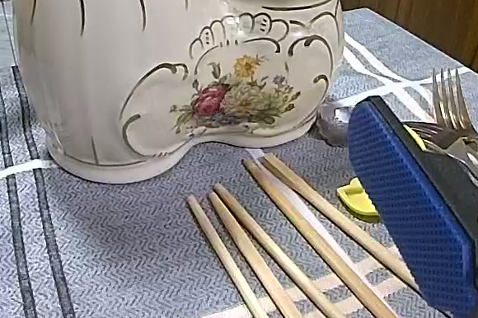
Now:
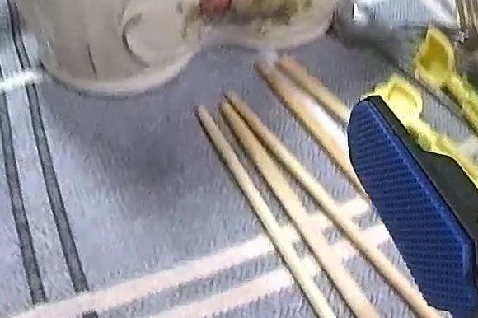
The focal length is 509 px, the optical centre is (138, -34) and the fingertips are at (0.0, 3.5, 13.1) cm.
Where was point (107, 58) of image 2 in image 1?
[108, 150]
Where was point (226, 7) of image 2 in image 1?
[215, 108]
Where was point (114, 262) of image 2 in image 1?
out of view
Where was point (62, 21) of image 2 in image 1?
[69, 116]
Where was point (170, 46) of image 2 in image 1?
[165, 142]
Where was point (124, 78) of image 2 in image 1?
[123, 168]
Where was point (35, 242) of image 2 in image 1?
[36, 304]
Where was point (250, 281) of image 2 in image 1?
out of view
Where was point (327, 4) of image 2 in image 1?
[309, 107]
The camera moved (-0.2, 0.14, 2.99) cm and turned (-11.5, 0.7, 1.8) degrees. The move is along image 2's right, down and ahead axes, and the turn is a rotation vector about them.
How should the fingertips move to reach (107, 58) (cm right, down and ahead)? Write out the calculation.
In image 1: (108, 150)
Lens distortion: too large to triangulate
Depth ~ 20.4 cm
Right of the camera = (x - centre x) * depth / focal length = (107 - 138) * 20.4 / 509 = -1.2 cm
Down from the camera = (y - centre y) * depth / focal length = (58 - (-34)) * 20.4 / 509 = 3.7 cm
Offset = (right, down, depth) - fingertips = (-1.2, 3.7, 20.4) - (0.0, 3.5, 13.1) = (-1.2, 0.2, 7.3) cm
Between the fingers? no
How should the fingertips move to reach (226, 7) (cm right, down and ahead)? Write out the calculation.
In image 1: (215, 108)
Lens distortion: too large to triangulate
Depth ~ 21.5 cm
Right of the camera = (x - centre x) * depth / focal length = (226 - 138) * 21.5 / 509 = 3.7 cm
Down from the camera = (y - centre y) * depth / focal length = (7 - (-34)) * 21.5 / 509 = 1.7 cm
Offset = (right, down, depth) - fingertips = (3.7, 1.7, 21.5) - (0.0, 3.5, 13.1) = (3.7, -1.8, 8.4) cm
Between the fingers? no
